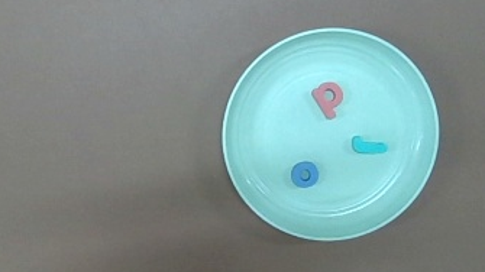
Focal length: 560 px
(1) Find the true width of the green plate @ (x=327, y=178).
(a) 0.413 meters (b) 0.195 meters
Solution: (b)
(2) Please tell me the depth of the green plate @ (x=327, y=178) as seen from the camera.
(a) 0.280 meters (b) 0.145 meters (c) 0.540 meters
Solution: (c)
